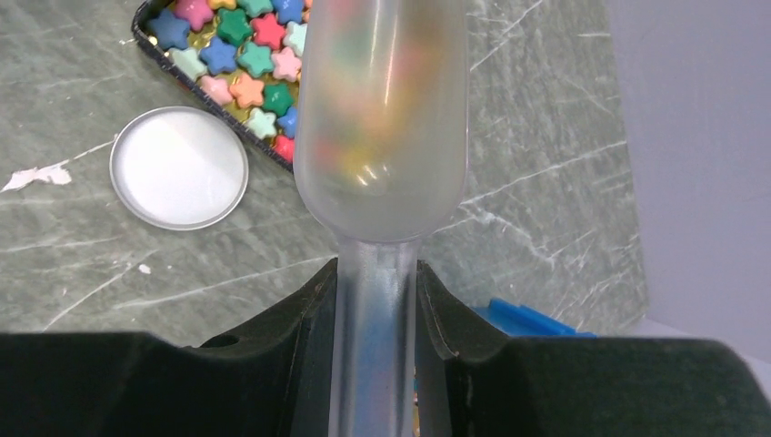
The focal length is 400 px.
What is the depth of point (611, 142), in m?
0.54
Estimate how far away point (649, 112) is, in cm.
51.3
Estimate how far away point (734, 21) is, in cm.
40.1
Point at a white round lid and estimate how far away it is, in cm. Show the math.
Position in the image: (177, 159)
Opposite edges: (179, 106), (179, 229)
Size in the image = 229 - 106 = 123 px
True size ≈ 8.6 cm
Depth = focal length × true size / size in the image = 400 × 8.6 / 123 = 28.0 cm
